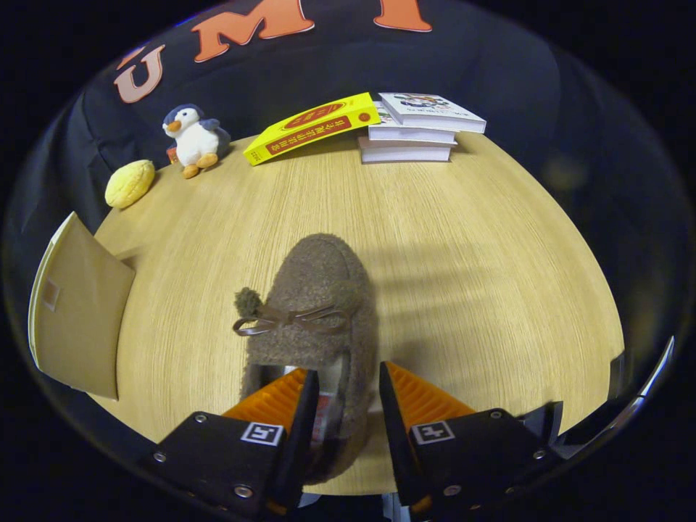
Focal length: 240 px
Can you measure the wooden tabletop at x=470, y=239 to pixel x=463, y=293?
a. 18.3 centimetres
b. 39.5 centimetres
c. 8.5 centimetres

c

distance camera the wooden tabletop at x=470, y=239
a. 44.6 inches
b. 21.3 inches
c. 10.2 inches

c

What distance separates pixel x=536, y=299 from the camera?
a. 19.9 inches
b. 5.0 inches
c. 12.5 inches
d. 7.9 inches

d

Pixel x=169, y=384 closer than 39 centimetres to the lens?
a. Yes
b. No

a

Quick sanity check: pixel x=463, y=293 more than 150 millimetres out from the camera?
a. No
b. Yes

b

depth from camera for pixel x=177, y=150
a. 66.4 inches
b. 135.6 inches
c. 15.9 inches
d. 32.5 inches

c

